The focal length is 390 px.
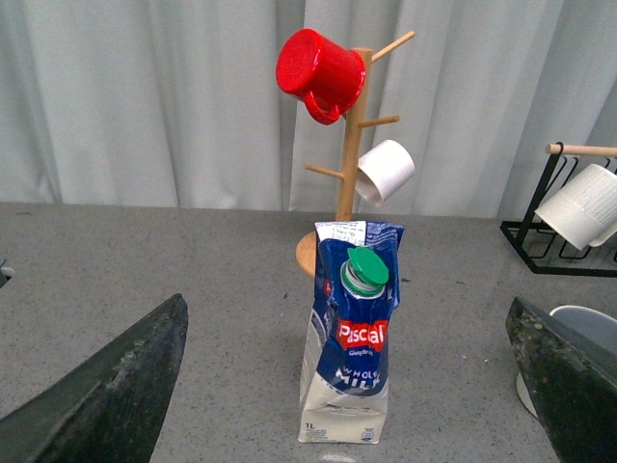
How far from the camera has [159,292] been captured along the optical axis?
50.4 cm

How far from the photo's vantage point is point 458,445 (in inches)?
14.10

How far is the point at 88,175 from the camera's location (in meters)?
0.652

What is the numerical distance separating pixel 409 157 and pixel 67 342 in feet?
1.552

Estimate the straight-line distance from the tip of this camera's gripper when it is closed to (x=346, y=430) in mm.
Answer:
279

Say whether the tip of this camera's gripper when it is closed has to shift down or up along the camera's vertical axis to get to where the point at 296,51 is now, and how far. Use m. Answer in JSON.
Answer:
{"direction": "up", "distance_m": 0.208}

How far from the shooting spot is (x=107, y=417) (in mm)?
66

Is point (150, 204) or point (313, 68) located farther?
point (150, 204)

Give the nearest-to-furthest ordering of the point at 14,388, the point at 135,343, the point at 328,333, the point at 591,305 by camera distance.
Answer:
1. the point at 135,343
2. the point at 328,333
3. the point at 14,388
4. the point at 591,305

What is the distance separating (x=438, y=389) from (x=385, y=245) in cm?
22.1

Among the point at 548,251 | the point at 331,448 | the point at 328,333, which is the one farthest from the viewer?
the point at 548,251

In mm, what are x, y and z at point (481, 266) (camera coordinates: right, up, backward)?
(269, -45, -595)

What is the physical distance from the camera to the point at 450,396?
15.73 inches

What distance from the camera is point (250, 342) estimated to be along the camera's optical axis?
44.4 cm

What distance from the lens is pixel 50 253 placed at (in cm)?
55.9

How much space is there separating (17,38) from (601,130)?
0.921 m

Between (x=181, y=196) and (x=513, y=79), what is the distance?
57.4cm

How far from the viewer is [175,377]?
0.302 feet

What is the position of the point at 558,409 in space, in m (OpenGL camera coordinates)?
(0.053, -0.037, -0.081)

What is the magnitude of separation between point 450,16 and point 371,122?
23.7 cm

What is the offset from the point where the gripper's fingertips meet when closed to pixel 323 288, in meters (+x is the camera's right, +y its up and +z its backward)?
(0.001, -0.020, -0.188)

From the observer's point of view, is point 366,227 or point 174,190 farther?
point 174,190

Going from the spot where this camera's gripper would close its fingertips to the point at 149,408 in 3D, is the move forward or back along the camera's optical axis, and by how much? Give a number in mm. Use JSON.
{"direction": "back", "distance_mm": 22}

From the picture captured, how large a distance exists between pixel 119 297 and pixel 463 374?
16.80 inches

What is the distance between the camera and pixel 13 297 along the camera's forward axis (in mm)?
482

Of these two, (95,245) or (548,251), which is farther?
(548,251)

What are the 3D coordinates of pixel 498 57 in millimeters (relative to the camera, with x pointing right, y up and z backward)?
(284, 268, -567)
